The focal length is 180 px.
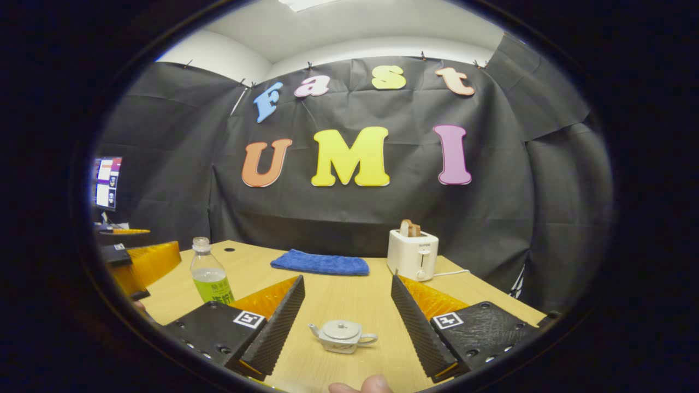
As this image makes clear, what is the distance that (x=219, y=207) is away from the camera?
86.9 centimetres

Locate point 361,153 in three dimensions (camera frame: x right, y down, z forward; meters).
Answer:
(0.049, -0.243, 0.750)

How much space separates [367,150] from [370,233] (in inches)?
16.39

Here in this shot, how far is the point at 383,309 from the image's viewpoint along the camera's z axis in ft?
1.11

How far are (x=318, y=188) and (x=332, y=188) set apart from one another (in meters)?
0.07

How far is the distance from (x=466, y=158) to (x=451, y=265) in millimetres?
516

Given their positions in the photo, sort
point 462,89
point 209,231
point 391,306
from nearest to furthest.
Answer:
point 391,306 < point 462,89 < point 209,231

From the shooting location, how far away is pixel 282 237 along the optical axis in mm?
793

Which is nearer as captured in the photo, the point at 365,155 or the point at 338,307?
the point at 338,307

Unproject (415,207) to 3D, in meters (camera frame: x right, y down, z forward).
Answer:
(0.269, 0.029, 0.685)

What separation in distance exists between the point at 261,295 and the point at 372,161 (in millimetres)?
715

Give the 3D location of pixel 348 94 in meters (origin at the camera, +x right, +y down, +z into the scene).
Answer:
(-0.012, -0.679, 0.794)

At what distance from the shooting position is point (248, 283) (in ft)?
1.32

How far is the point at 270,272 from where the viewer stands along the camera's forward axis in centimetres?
50.9

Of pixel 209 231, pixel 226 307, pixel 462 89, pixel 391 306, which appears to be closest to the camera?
pixel 226 307

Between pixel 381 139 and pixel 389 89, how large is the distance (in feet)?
1.26

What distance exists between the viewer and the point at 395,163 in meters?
0.71

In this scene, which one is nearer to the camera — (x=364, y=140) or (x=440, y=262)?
(x=440, y=262)

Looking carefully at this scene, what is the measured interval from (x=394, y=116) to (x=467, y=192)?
523mm

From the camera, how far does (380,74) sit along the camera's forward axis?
2.493 ft

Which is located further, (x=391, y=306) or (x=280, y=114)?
(x=280, y=114)

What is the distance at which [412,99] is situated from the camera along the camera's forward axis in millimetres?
717

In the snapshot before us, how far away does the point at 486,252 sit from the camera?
57.4 centimetres
